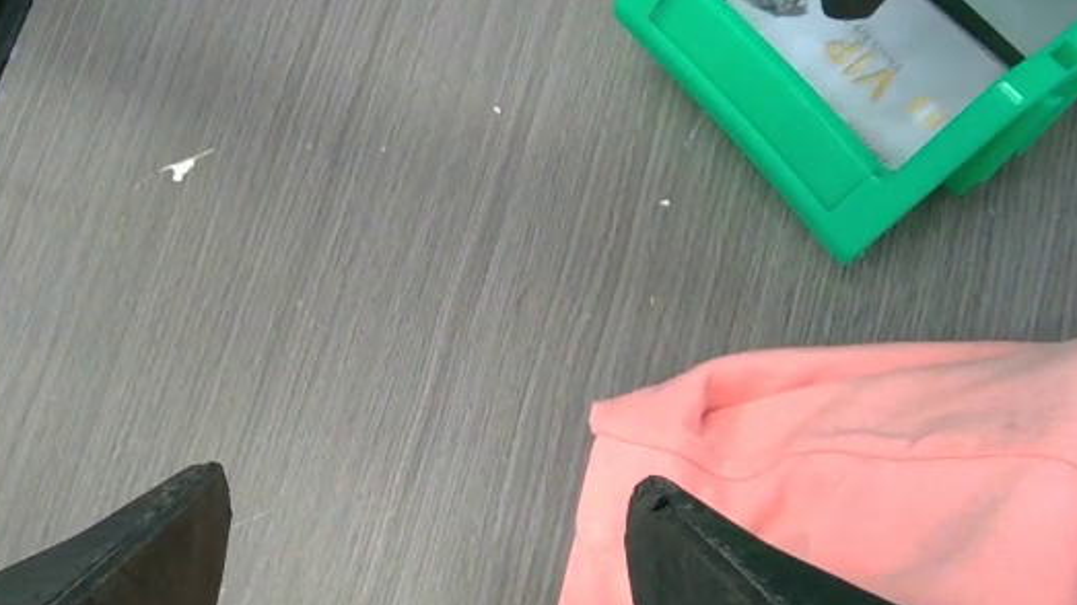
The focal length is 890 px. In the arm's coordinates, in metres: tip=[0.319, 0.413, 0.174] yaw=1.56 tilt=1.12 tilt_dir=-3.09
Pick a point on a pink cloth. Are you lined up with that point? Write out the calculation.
Pink cloth: at (855, 461)
Where the gripper would land if it went straight down: (488, 551)
Offset right in the image ≈ 0.106 m
Offset up in the image ≈ 0.020 m
Image right, in the arm's axes = (cos(yaw), sin(yaw)) = (cos(1.56), sin(1.56)) = (0.011, 1.000)
Image up, in the arm's axes = (-sin(yaw), cos(yaw)) = (-1.000, 0.011)
Move = offset right * image right + offset up * image up = 0.106 * (0.011, 1.000) + 0.020 * (-1.000, 0.011) = (-0.019, 0.106) m
Goal = tip + move = (0.319, 0.413) + (-0.019, 0.106) = (0.300, 0.519) m
Length of the move = sqrt((-0.019)^2 + 0.106^2) = 0.108 m
Lined up (within 0.02 m)? 0.108 >= 0.02, so no
